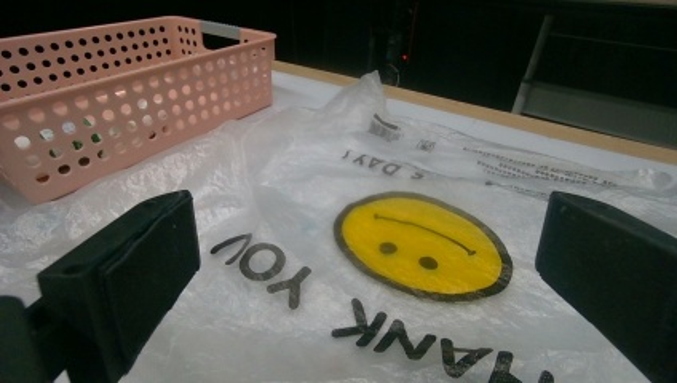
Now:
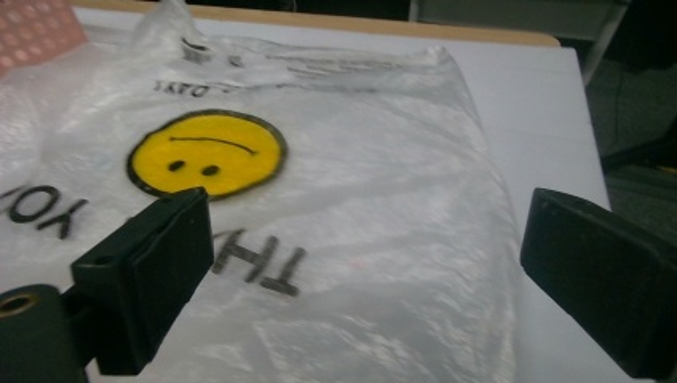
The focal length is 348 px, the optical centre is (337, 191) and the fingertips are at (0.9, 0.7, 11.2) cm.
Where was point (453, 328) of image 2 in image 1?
out of view
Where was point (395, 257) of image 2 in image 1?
out of view
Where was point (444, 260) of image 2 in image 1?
out of view
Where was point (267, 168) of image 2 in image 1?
[492, 274]
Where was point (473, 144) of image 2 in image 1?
out of view
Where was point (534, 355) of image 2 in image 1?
out of view
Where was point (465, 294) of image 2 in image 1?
out of view
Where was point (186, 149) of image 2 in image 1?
[394, 231]
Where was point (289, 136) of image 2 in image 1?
[506, 241]
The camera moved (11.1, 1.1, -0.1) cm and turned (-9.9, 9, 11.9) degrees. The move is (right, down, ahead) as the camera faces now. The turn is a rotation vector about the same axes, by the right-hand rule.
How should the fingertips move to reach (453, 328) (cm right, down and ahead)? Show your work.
In image 1: out of view, so can't triangulate
Depth ≈ 14.8 cm
Right of the camera = (x − centre x) × depth ÷ focal length = (453 − 337) × 14.8 ÷ 348 = 4.9 cm
Down from the camera = (y − centre y) × depth ÷ focal length = (328 − 191) × 14.8 ÷ 348 = 5.8 cm
From the fingertips = (right, down, depth) − fingertips = (4.9, 5.8, 14.8) − (0.9, 0.7, 11.2) = (4.0, 5.1, 3.6) cm
Would the fingertips close on that exact spot? no
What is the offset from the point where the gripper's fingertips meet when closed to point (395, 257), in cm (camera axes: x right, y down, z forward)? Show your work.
In image 1: out of view, so can't triangulate
Depth ≈ 17.5 cm
Right of the camera = (x − centre x) × depth ÷ focal length = (395 − 337) × 17.5 ÷ 348 = 2.9 cm
Down from the camera = (y − centre y) × depth ÷ focal length = (257 − 191) × 17.5 ÷ 348 = 3.3 cm
From the fingertips = (right, down, depth) − fingertips = (2.9, 3.3, 17.5) − (0.9, 0.7, 11.2) = (2.0, 2.6, 6.3) cm
Would the fingertips close on that exact spot? no
